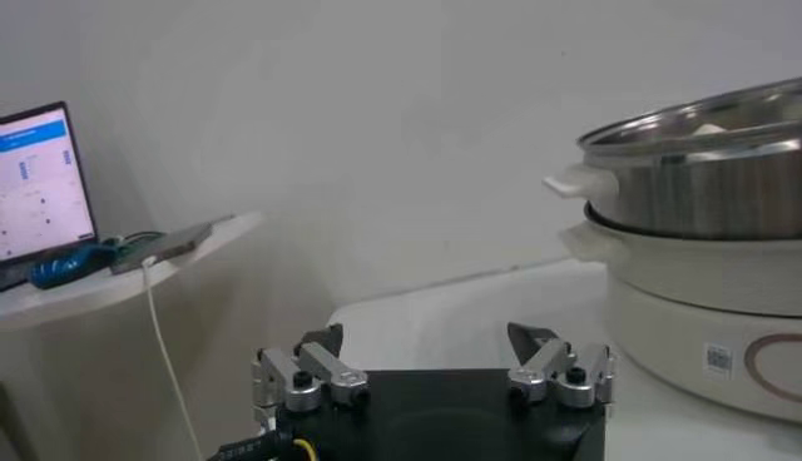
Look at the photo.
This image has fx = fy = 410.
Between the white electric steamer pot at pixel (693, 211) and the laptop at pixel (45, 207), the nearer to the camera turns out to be the white electric steamer pot.
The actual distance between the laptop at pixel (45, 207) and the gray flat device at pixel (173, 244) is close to 41 cm.
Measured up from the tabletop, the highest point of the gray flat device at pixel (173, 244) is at 23 cm.
